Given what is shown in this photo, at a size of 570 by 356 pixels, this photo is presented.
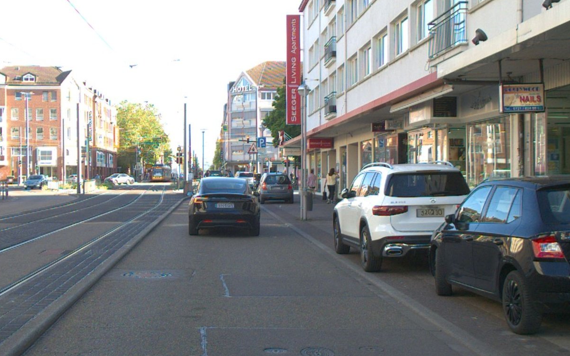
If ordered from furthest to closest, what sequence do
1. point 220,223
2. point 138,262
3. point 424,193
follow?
point 220,223 → point 138,262 → point 424,193

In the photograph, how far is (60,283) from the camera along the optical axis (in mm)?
9818

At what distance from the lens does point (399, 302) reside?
9.46 m

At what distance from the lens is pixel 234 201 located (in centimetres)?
1867

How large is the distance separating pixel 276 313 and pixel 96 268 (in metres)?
3.97

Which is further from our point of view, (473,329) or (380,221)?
(380,221)

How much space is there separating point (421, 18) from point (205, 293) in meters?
18.1

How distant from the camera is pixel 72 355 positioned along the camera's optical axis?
249 inches

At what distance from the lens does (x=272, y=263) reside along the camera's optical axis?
13147 millimetres

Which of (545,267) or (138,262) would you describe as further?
(138,262)

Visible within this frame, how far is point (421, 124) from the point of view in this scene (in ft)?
69.8

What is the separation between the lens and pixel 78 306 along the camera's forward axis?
8.54 metres

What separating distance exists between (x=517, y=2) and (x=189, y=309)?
11586 millimetres

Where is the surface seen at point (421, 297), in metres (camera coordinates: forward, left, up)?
(9.67, -1.69, -1.42)

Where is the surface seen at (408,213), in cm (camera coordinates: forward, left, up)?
(1175, -187, -51)

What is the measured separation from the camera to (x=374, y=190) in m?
12.8

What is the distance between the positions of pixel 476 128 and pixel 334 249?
21.0 feet

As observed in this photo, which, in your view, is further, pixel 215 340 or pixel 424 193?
pixel 424 193

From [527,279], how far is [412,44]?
1920 centimetres

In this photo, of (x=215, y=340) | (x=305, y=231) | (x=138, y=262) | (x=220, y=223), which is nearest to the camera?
(x=215, y=340)

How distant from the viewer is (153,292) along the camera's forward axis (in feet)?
32.1

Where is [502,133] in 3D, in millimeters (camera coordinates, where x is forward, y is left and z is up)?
(19688, -5469, 1072)

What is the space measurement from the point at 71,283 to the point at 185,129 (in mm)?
48100
